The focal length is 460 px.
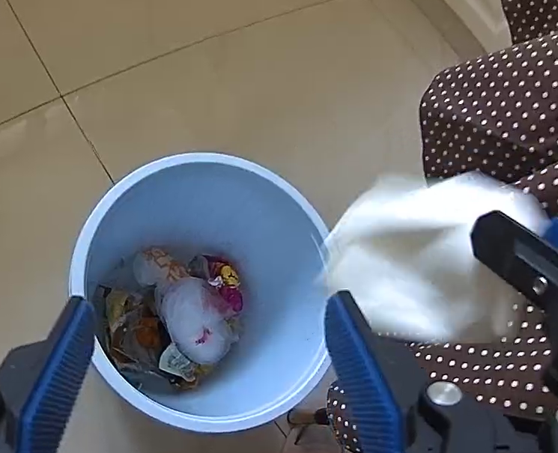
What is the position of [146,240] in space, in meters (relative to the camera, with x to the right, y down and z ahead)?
(-0.158, 0.018, 0.537)

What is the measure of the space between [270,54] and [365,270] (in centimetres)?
73.9

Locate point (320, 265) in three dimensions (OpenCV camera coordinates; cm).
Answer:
(4.1, 3.8, 44.7)

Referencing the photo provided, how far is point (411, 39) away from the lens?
1.063m

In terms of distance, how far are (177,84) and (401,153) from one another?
1.514ft

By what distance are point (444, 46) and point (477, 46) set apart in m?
0.096

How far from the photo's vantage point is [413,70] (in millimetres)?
1017

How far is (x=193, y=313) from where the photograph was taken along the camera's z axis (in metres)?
0.550

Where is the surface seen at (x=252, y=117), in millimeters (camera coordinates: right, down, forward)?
(-45, -188, 781)

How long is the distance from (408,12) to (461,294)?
3.728 feet

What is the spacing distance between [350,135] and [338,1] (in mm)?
373

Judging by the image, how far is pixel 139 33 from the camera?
74.2cm

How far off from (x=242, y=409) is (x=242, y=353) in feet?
0.590

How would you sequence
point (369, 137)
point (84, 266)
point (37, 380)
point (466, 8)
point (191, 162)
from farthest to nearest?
1. point (466, 8)
2. point (369, 137)
3. point (191, 162)
4. point (84, 266)
5. point (37, 380)

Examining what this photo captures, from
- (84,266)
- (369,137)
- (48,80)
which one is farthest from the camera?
(369,137)

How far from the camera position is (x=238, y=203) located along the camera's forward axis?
0.475 m

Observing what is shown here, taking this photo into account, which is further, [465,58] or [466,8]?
[465,58]

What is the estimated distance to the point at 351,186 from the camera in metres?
0.823

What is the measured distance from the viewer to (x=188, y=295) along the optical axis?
0.554m

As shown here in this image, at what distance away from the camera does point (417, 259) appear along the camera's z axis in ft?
0.597

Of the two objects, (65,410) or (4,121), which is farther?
(4,121)

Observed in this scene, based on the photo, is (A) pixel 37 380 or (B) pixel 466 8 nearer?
(A) pixel 37 380

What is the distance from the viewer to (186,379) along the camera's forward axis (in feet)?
1.845
